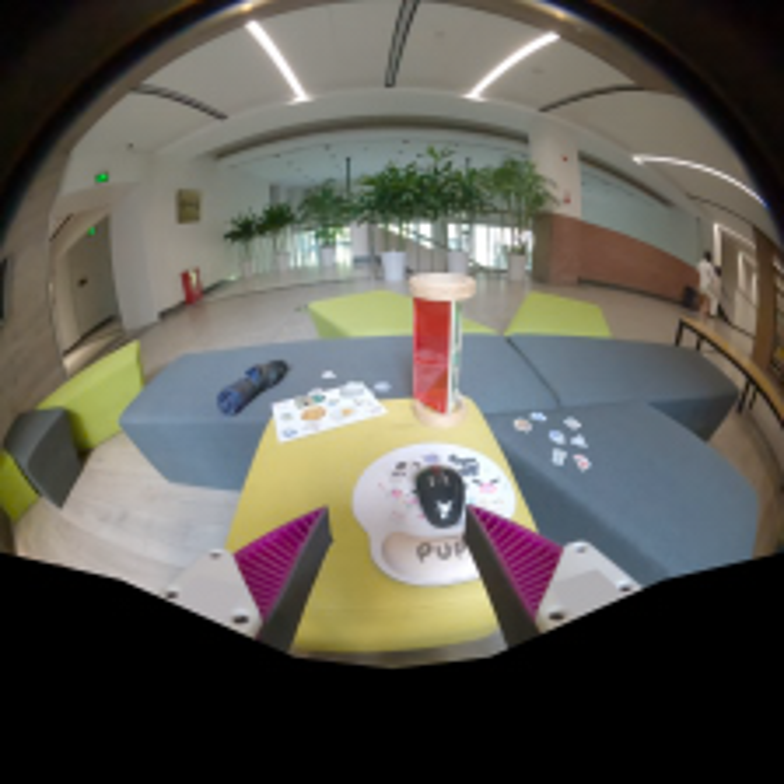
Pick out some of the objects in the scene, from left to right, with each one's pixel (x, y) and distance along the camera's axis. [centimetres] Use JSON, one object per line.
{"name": "framed wall picture", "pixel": [187, 197], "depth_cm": 364.8}
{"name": "red fire extinguisher box", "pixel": [190, 281], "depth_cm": 417.3}
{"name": "green potted plant", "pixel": [243, 232], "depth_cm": 523.1}
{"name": "green potted plant", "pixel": [274, 218], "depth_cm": 523.1}
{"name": "green potted plant", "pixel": [323, 208], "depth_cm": 522.9}
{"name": "wooden table", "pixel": [351, 607], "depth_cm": 27.9}
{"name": "yellow-green bench", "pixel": [369, 313], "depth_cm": 132.4}
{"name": "white mouse pad", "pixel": [407, 547], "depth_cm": 32.5}
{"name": "black computer mouse", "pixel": [439, 491], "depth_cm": 37.5}
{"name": "green potted plant", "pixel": [519, 190], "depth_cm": 337.4}
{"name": "yellow-green bench", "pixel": [537, 313], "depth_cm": 133.5}

